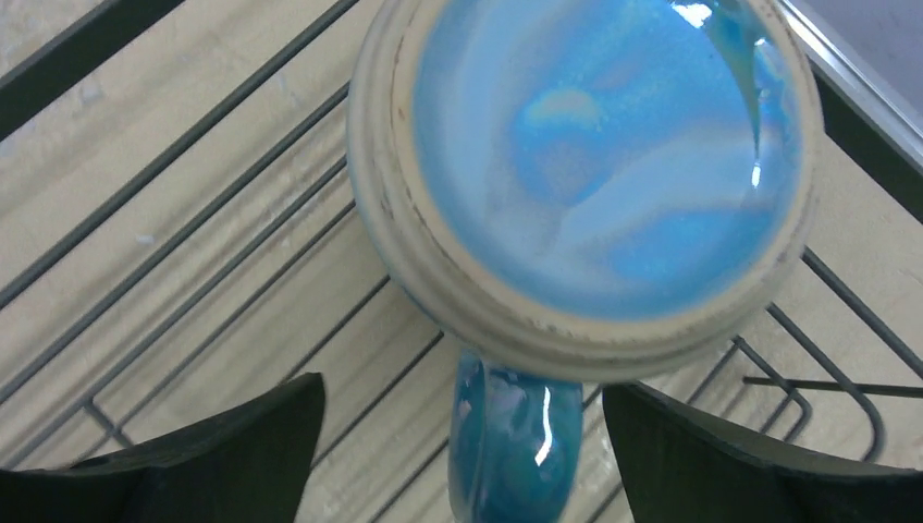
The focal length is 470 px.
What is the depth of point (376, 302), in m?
0.204
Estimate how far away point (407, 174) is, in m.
0.074
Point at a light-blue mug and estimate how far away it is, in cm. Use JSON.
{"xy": [585, 135], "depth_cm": 7.9}
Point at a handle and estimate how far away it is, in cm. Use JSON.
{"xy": [517, 411], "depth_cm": 9.3}
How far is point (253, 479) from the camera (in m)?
0.094
